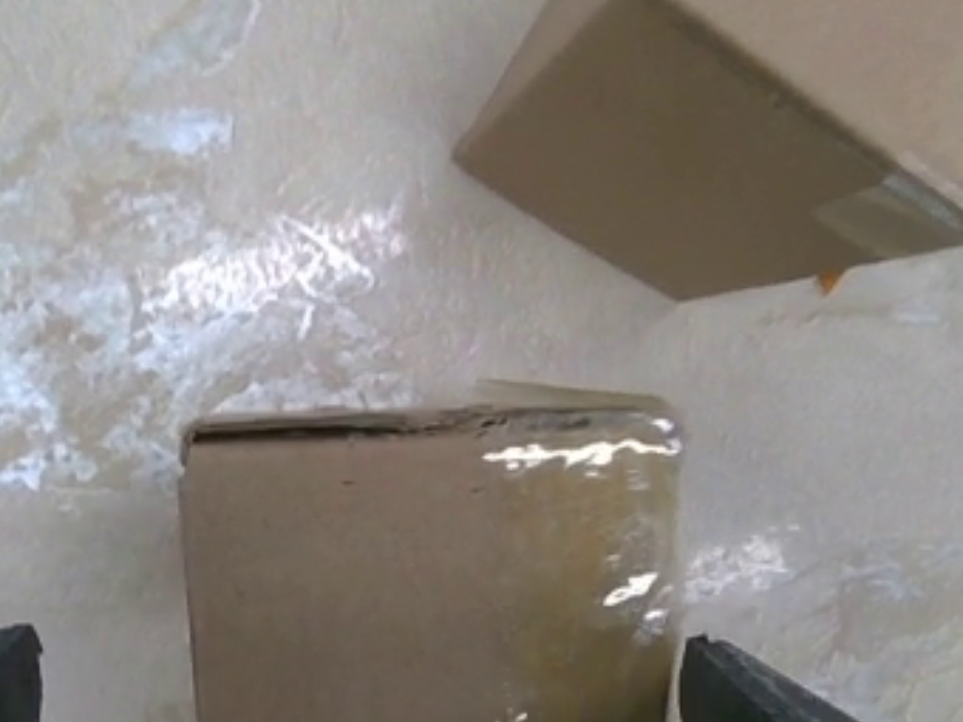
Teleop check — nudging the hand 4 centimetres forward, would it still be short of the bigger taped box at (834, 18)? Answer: yes
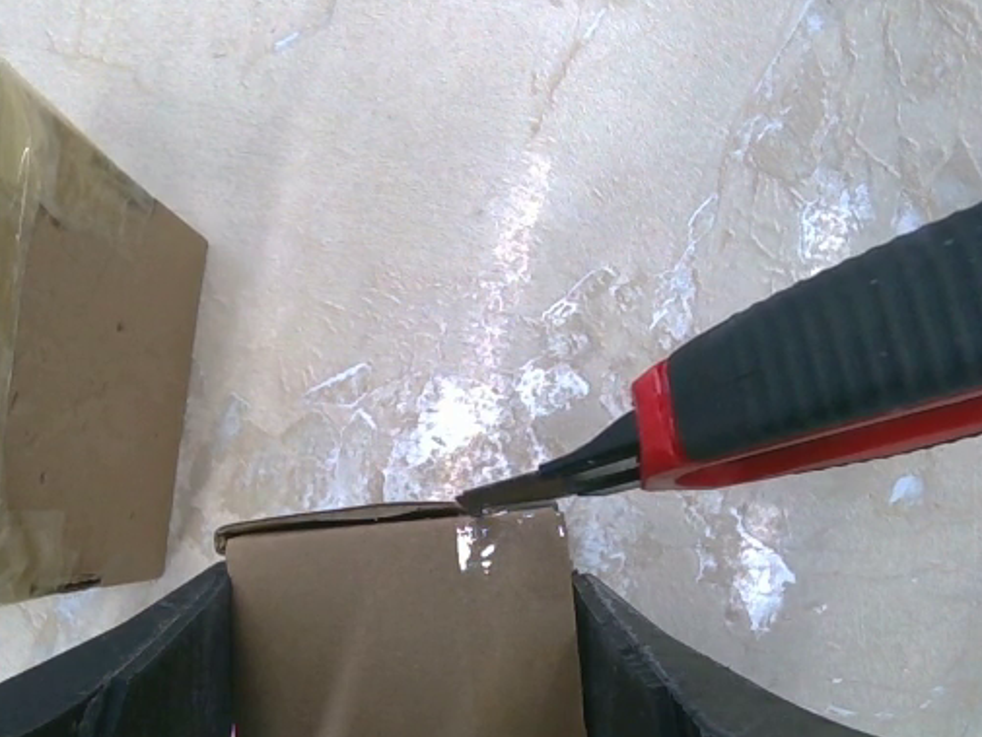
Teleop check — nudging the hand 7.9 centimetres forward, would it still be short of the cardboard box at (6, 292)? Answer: no
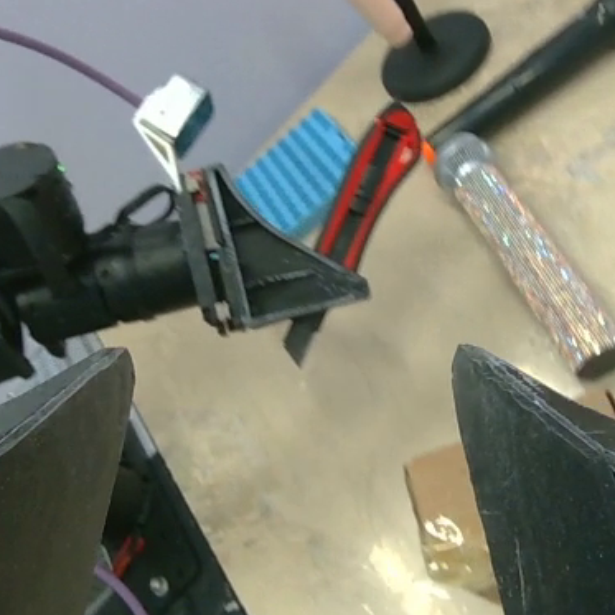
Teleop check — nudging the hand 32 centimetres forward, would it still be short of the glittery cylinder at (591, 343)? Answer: no
